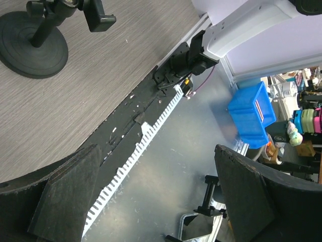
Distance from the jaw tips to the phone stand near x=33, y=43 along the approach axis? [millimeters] 225 millimeters
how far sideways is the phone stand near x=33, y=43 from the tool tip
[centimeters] 21 centimeters left
